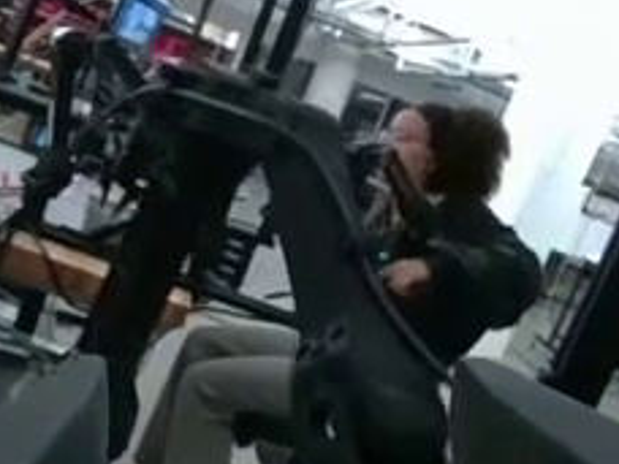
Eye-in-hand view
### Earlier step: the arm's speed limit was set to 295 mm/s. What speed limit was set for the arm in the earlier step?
295 mm/s

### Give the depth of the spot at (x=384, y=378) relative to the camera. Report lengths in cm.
The z-distance from the camera to the spot at (x=384, y=378) is 47 centimetres.

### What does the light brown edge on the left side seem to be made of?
Wood

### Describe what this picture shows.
A blurry, tilted view of a busy indoor workspace shows black robotic equipment in front of a seated person in grey trousers, with people in dark tops and cluttered desks behind.

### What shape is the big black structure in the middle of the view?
It is shaped like an arch, or an upside-down U.

